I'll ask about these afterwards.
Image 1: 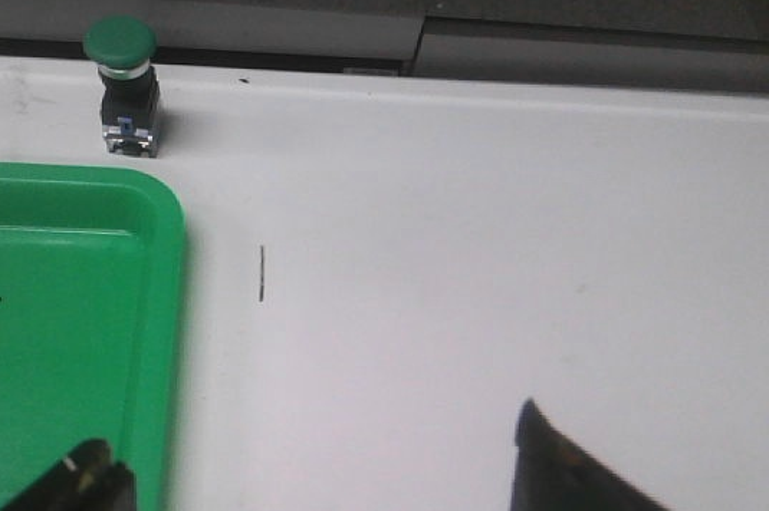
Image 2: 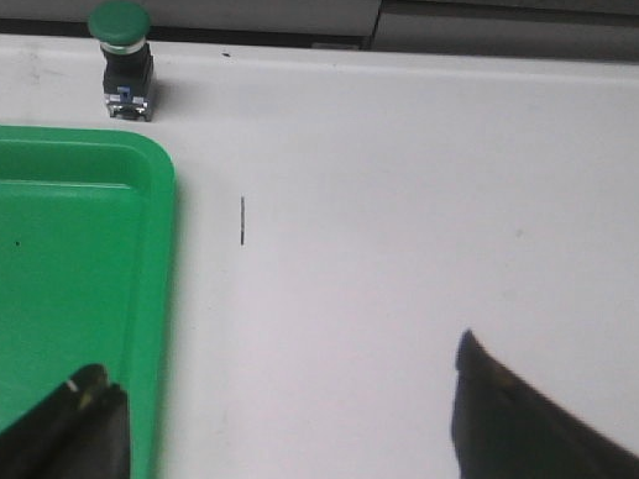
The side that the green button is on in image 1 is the left.
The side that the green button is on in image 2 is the left.
